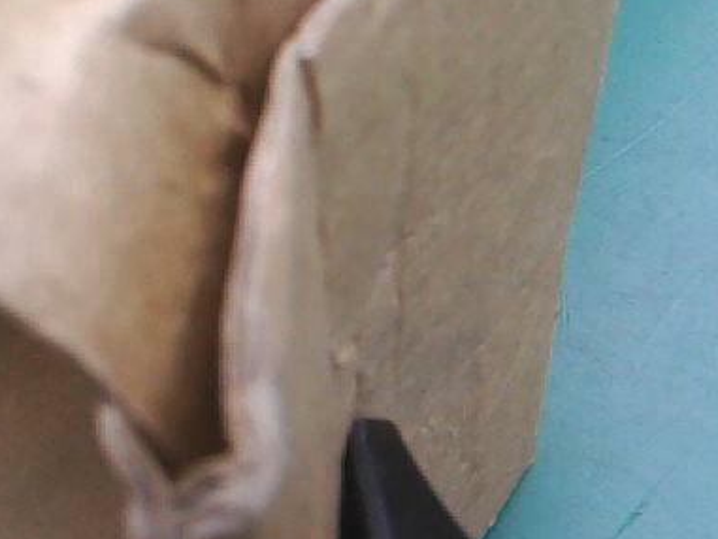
Work out how far the point at (713, 61) is from the camera's viewpoint.
A. 8.1 cm B. 12.2 cm C. 27.8 cm D. 18.4 cm
C.
At what distance from the camera does the point at (419, 517) appear?
A. 9.3 cm B. 14.1 cm
A.
What depth does the camera see the point at (615, 383) at?
A. 41.9 cm B. 24.1 cm
B.
Where along the depth axis is the point at (709, 110), counting from the camera?
A. 41.9 cm B. 27.1 cm
B.
Work out how far the point at (681, 293) is from the camera's viewpoint.
A. 24.8 cm B. 40.1 cm
A.
